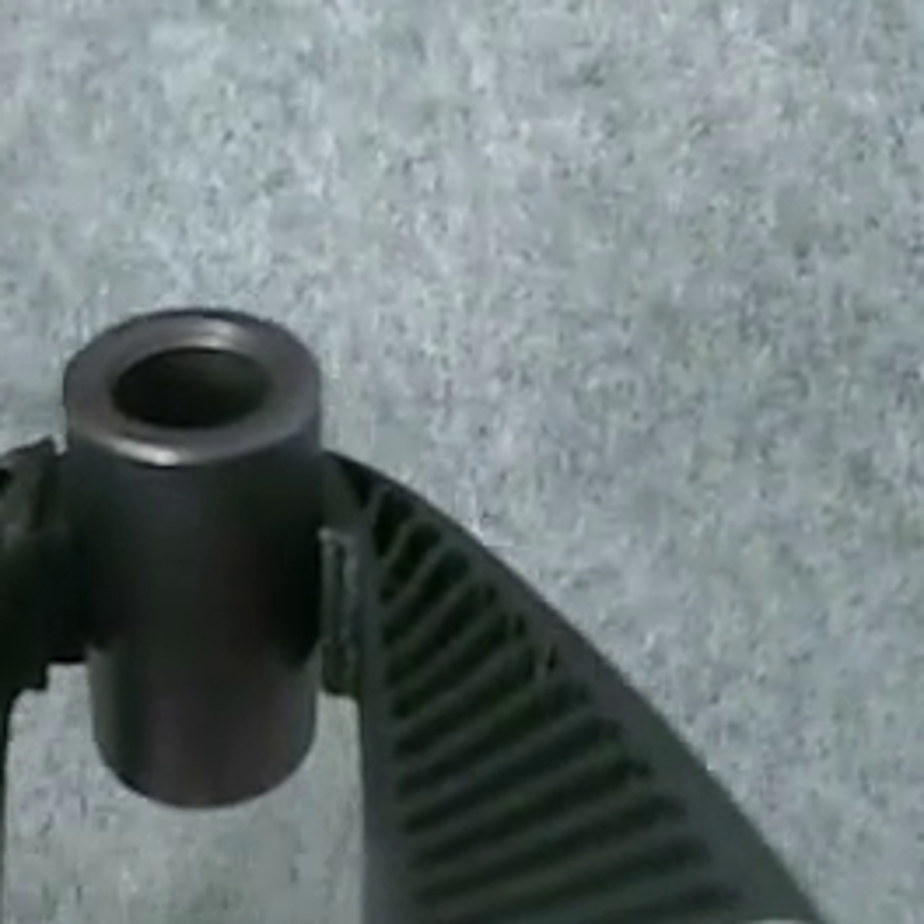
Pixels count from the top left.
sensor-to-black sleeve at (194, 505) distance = 12.1 cm
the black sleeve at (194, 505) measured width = 1.8 cm
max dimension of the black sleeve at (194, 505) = 4.2 cm
